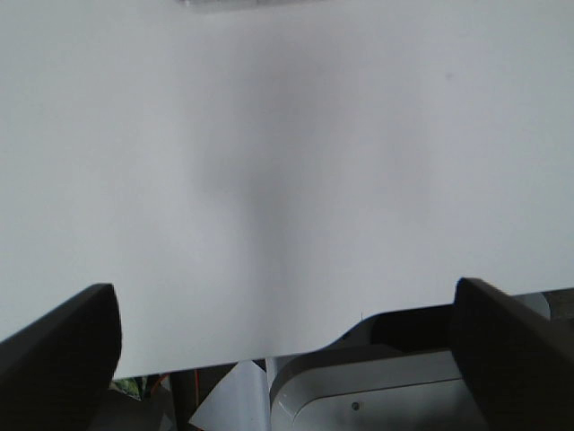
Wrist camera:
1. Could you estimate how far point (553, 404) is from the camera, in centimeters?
~8.0 centimeters.
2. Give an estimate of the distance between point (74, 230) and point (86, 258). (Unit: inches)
~0.8 inches.
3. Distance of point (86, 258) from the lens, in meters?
~0.311 meters.
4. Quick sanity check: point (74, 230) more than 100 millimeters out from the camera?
Yes.
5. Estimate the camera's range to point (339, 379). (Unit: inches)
~20.0 inches.
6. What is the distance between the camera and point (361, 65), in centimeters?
~31.3 centimeters.
